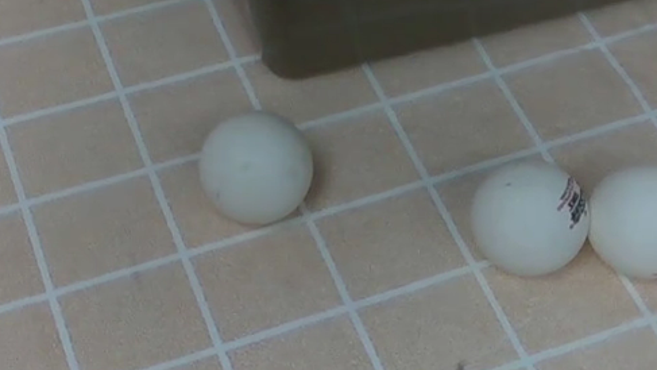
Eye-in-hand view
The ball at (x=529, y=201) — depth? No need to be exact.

Approx. 40 centimeters.

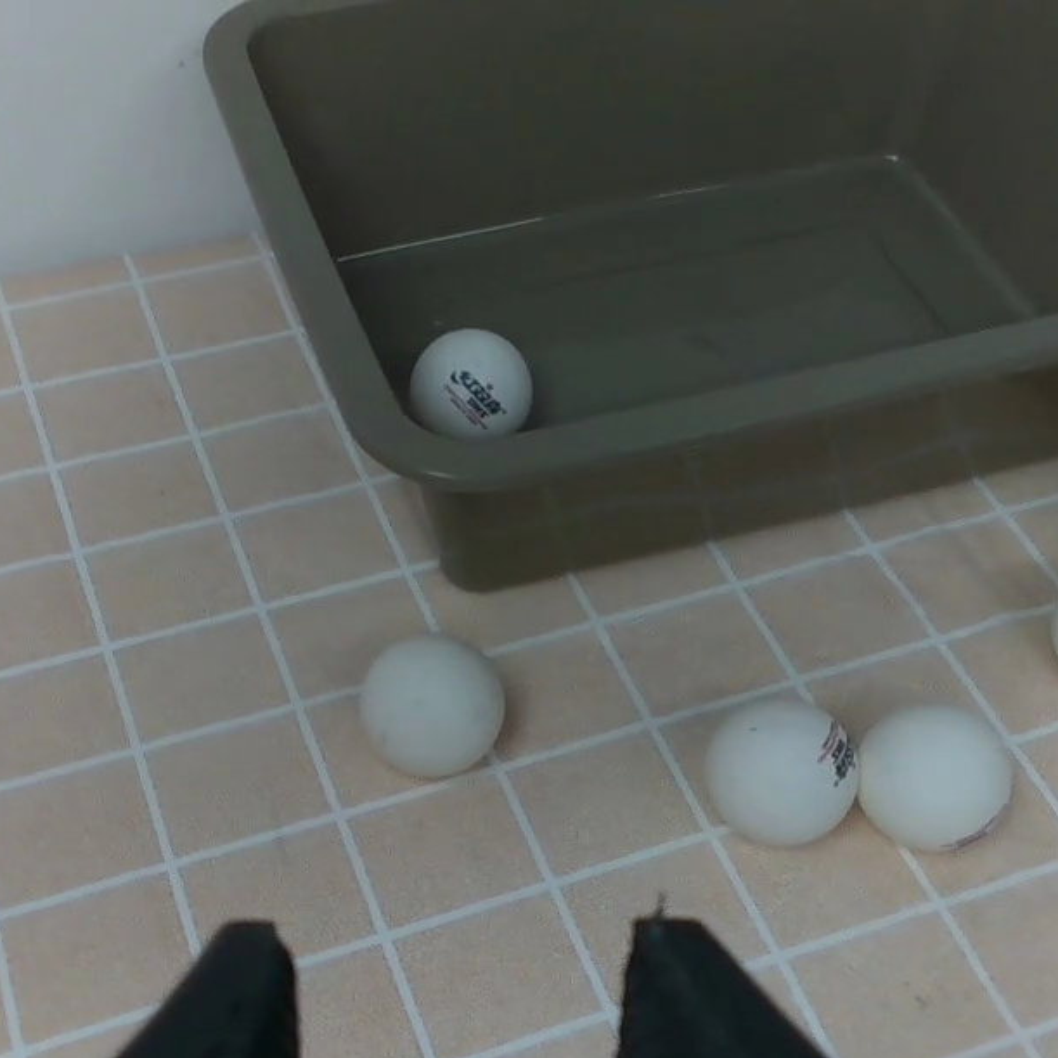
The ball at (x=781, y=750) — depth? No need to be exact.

Approx. 41 centimeters.

